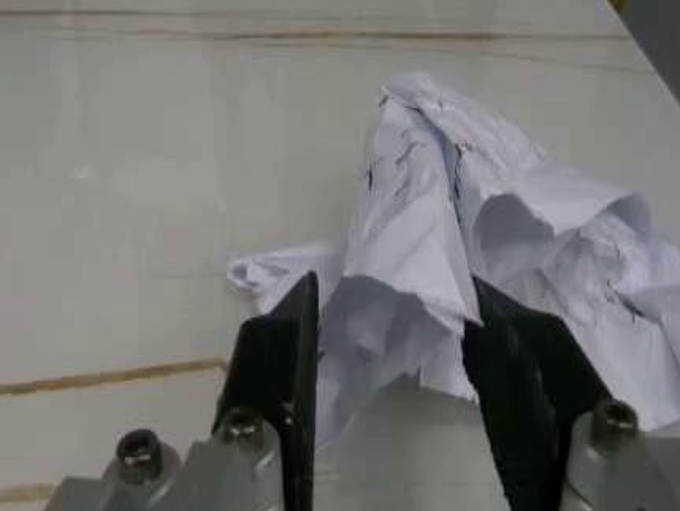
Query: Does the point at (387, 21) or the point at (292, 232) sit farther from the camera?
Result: point at (387, 21)
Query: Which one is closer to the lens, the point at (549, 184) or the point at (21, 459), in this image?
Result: point at (21, 459)
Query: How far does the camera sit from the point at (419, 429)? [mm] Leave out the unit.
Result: 147
